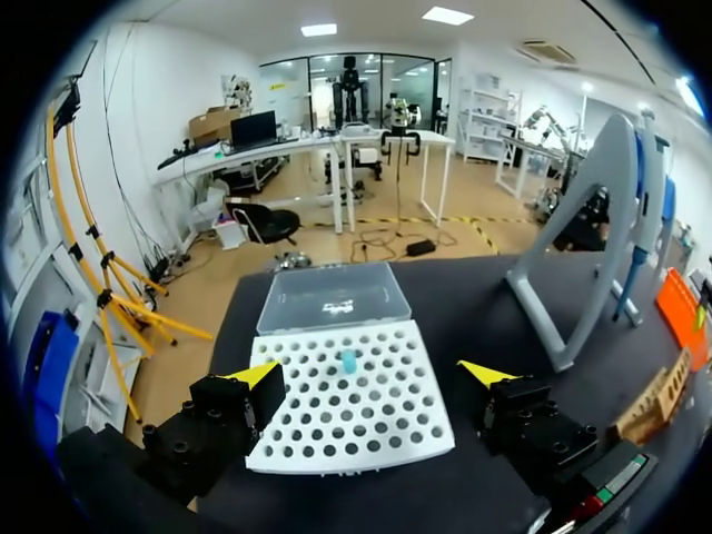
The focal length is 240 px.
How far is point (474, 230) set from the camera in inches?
73.50

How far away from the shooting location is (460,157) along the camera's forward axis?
3.860m

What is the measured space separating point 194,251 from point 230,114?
6.536 ft

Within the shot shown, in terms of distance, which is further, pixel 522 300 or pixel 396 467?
pixel 522 300

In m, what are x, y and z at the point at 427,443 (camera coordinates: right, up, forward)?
(0.036, -0.099, 0.115)

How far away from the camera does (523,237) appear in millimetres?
1843

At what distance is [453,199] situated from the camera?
2.331 m

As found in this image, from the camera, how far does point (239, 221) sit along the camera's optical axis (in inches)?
40.75

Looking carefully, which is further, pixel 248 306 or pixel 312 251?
pixel 312 251

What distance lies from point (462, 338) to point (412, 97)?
582.8cm

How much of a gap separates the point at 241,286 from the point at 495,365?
1.113 feet

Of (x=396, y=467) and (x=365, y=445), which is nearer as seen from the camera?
(x=365, y=445)

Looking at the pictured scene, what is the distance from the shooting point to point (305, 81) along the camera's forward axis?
3689 mm

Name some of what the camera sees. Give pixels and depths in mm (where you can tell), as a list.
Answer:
- white tip box [373, 427]: 123 mm
- clear lid [334, 299]

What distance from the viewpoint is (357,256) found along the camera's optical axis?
5.284 feet

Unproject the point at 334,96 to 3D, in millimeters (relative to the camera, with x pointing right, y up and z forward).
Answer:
(-399, 2147, 2150)

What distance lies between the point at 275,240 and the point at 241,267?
56.8cm

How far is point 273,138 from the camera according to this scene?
1.413 meters
